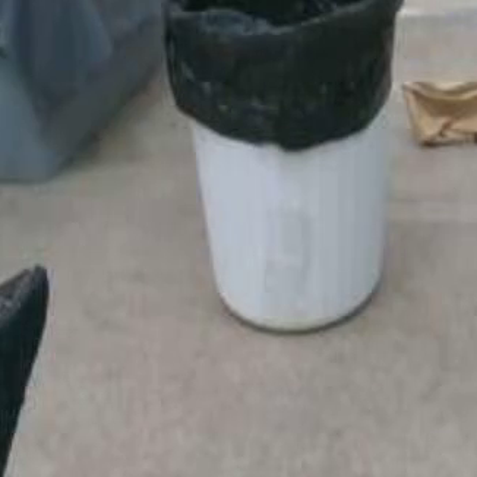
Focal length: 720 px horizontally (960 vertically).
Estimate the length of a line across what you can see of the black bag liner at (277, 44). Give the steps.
Physical span ≈ 21.3 cm
Opposite edges: (167, 37), (390, 52)
Apparent span = √((390 - 167)² + (52 - 37)²) = 224 px
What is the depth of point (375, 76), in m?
0.682
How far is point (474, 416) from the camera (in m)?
0.650
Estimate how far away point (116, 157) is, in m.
1.164
